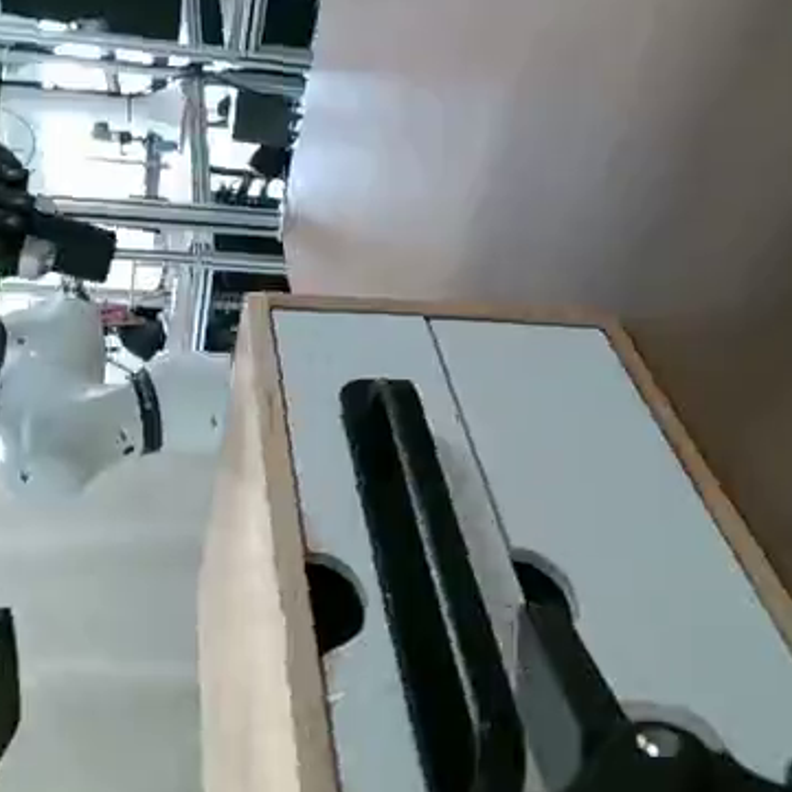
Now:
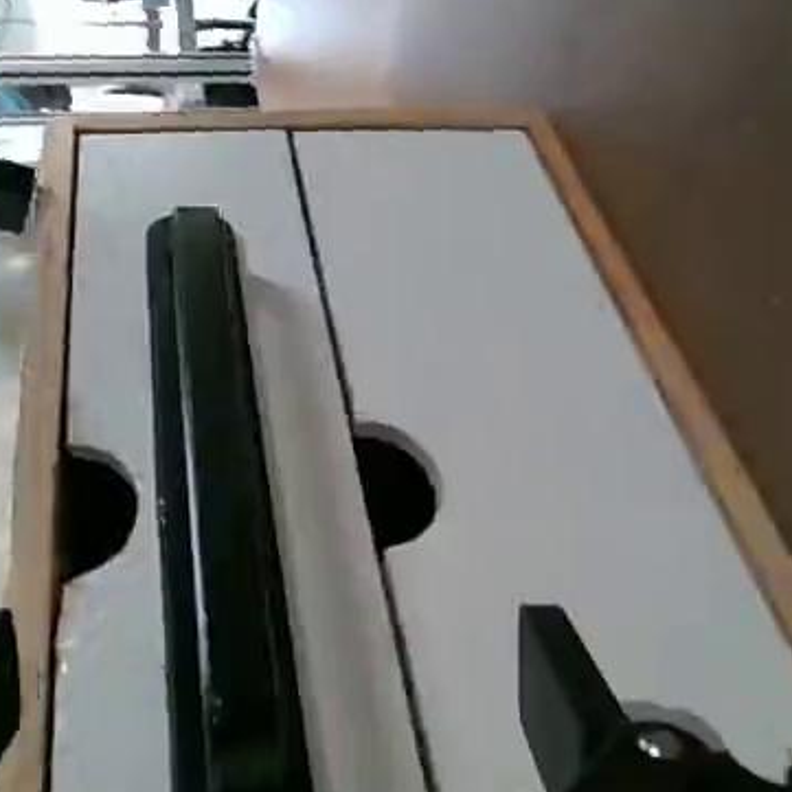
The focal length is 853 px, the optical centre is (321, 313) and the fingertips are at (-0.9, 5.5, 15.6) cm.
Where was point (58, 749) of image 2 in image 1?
[342, 768]
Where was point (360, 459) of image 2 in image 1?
[516, 570]
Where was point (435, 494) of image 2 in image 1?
[569, 601]
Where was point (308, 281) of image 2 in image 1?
[460, 438]
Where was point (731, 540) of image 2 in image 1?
[776, 630]
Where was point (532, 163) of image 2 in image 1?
[610, 357]
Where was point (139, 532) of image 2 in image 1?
[370, 618]
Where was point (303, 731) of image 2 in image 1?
[522, 741]
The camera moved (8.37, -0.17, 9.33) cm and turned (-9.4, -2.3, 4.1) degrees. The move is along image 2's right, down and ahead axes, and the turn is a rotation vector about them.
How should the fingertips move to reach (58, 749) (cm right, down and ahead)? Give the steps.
In image 1: (342, 768)
Lens distortion: small
Without the rotation = (342, 768) rotated by (9.4, 2.3, -4.1) degrees = (399, 599)
Disparity in x = 399 − 58 = 341 px
Pixels from centre = 399 − 321 = 78 px
Depth = (focal length × move right − pixels from centre × move ahead) ÷ disparity = (853 × 8.37 − 78 × 9.33) ÷ 341 = (7139.61 − 727.74) ÷ 341 = 6411.87 ÷ 341 = 18.8 cm
Right of the camera = (x − centre x) × depth ÷ focal length = (58 − 321) × 18.8 ÷ 853 = -5.8 cm
Down from the camera = (y − centre y) × depth ÷ focal length = (749 − 313) × 18.8 ÷ 853 = 9.6 cm
From the fingertips = (right, down, depth) − fingertips = (-5.8, 9.6, 18.8) − (-0.9, 5.5, 15.6) = (-4.9, 4.1, 3.2) cm
Would closing now pinch that exact spot? no
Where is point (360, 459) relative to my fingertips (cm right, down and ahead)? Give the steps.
In image 1: (516, 570)
Lens distortion: small
Without the rotation = (516, 570) rotated by (9.4, 2.3, -4.1) degrees = (558, 410)
Disparity in x = 558 − 360 = 198 px
Pixels from centre = 558 − 321 = 237 px
Depth = (focal length × move right − pixels from centre × move ahead) ÷ disparity = (853 × 8.37 − 237 × 9.33) ÷ 198 = (7139.61 − 2211.21) ÷ 198 = 4928.4 ÷ 198 = 24.9 cm
Right of the camera = (x − centre x) × depth ÷ focal length = (360 − 321) × 24.9 ÷ 853 = 1.1 cm
Down from the camera = (y − centre y) × depth ÷ focal length = (459 − 313) × 24.9 ÷ 853 = 4.3 cm
From the fingertips = (right, down, depth) − fingertips = (1.1, 4.3, 24.9) − (-0.9, 5.5, 15.6) = (2.0, -1.2, 9.3) cm
Would closing now pinch that exact spot? no
